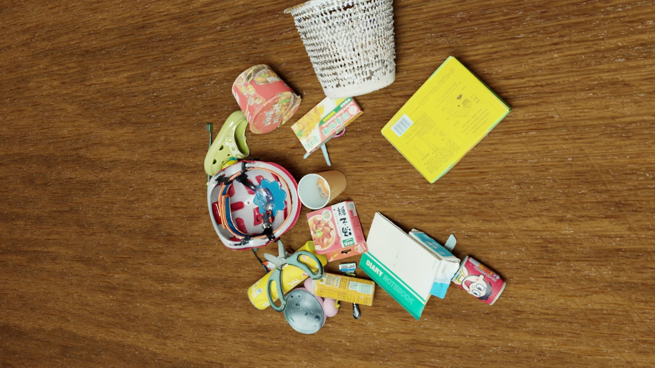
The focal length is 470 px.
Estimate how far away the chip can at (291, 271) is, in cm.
116.7
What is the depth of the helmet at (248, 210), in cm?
113.3
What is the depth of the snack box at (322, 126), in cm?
106.8
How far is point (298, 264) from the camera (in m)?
1.101
